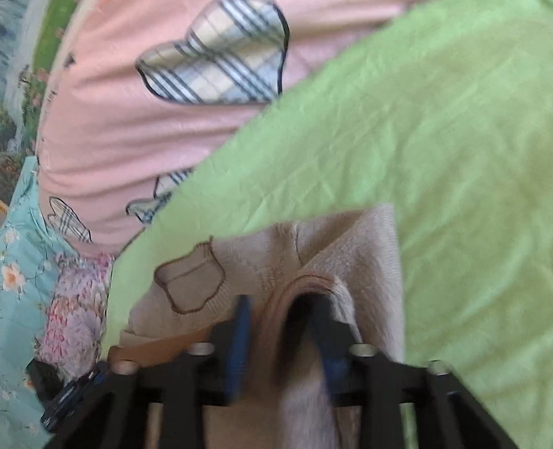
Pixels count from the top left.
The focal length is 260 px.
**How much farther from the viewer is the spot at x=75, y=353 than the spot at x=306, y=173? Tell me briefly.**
9.5 inches.

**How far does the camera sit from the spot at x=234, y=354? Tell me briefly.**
Maybe 3.1 inches.

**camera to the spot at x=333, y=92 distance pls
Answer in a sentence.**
It's 9.7 inches away.

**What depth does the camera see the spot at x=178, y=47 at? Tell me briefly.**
Depth: 9.7 inches.

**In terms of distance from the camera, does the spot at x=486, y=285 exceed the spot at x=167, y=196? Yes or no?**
no

